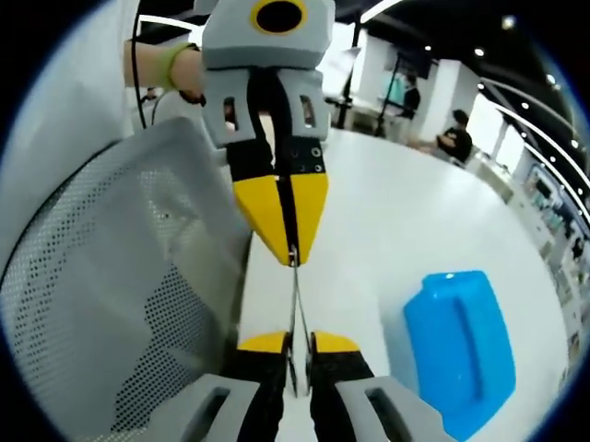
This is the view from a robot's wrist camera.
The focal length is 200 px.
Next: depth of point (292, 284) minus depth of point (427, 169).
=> -12.5 in
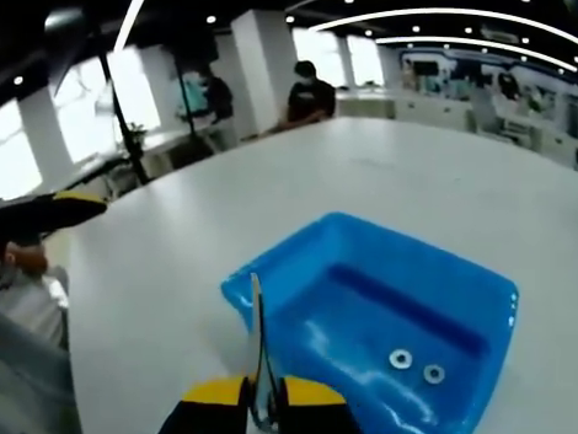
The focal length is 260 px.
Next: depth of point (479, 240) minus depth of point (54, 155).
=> -90.8 in
